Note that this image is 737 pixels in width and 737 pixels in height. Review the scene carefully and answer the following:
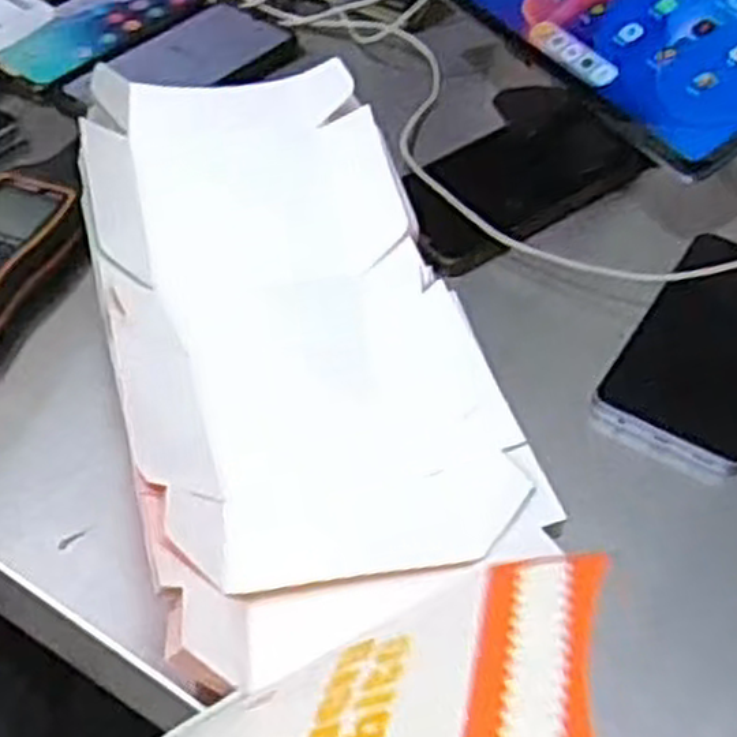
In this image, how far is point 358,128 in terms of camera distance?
0.58m

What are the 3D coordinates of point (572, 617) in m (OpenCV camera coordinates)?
(0.054, 0.067, 0.285)

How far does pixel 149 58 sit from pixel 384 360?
329 millimetres

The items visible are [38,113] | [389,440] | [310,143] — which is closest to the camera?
[389,440]

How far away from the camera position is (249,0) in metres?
0.77

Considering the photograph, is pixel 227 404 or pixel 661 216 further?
pixel 661 216

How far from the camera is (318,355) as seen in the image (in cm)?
51.7

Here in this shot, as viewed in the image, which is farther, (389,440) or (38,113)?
(38,113)

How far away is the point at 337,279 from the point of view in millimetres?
543

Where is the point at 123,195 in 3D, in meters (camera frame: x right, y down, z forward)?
(-0.128, -0.090, 0.532)

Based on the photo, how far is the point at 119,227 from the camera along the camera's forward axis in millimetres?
518

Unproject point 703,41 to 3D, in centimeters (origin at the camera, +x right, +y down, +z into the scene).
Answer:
(19.6, -19.4, 63.9)

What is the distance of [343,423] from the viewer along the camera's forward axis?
49.2cm

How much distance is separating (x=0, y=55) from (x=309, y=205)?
10.38 inches

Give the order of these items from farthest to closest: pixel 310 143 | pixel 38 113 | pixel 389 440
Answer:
1. pixel 38 113
2. pixel 310 143
3. pixel 389 440

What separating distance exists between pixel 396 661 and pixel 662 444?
256 millimetres

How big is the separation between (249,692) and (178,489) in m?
0.10

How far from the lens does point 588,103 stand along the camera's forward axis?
2.159ft

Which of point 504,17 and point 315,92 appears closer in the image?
point 315,92

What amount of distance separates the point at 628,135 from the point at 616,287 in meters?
0.11

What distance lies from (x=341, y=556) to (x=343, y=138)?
0.25 metres

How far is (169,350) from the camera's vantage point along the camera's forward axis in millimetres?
482

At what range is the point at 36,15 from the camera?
71.0 centimetres
